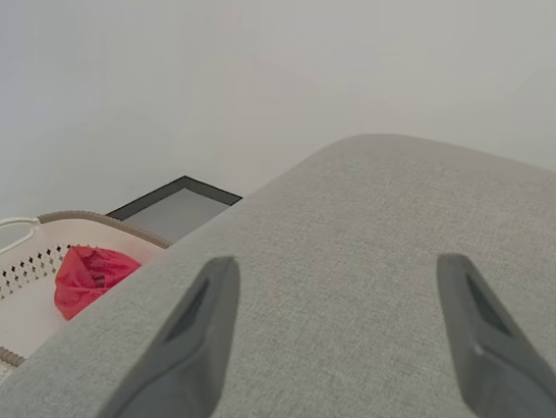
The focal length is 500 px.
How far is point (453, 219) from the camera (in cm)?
39.0
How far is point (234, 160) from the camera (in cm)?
106.5
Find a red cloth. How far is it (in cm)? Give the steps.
Location: (96, 268)
Edge pixels: (54, 296), (113, 251)
Apparent size = sqrt((113 - 54)^2 + (296 - 251)^2) = 74 px
Physical size ≈ 8.9 cm
Distance = focal length * physical size / apparent size = 500 * 8.9 / 74 = 60.1 cm
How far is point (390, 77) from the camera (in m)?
0.814
